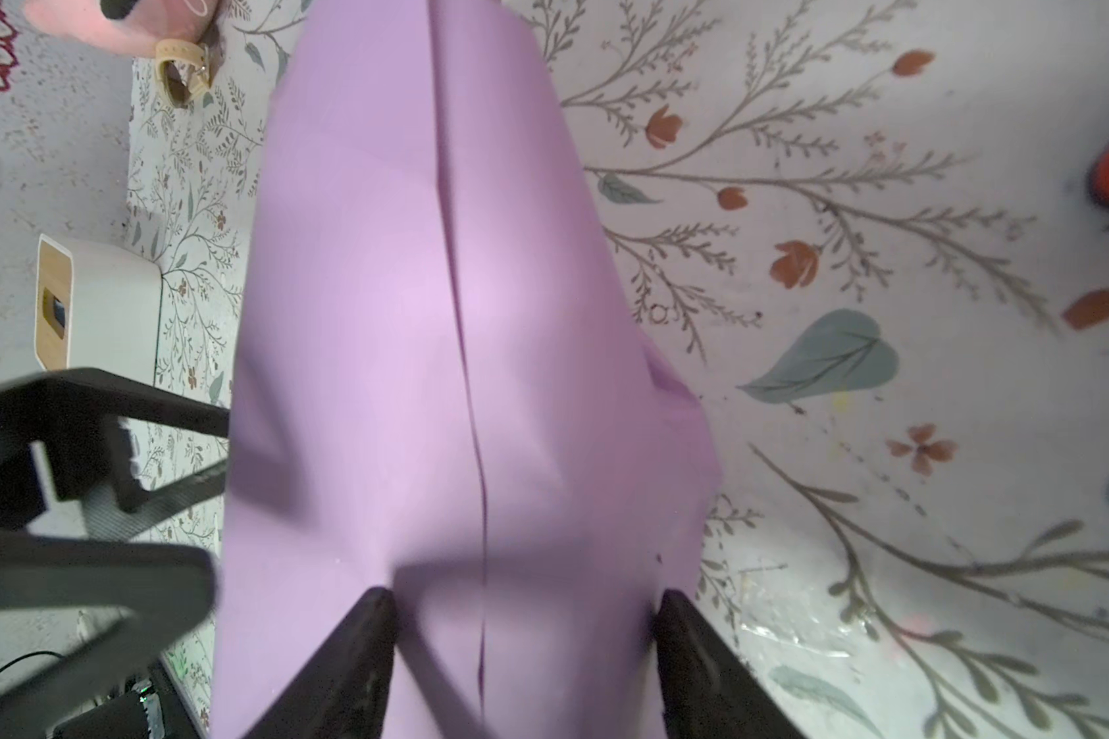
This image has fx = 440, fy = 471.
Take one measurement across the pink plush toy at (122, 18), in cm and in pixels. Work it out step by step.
Actual span ≈ 13.6 cm
Opposite edges: (27, 18), (210, 18)
Span in pixels = 210 - 27 = 183 px
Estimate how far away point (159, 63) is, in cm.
32.2
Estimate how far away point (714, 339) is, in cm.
12.8
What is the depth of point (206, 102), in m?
0.351
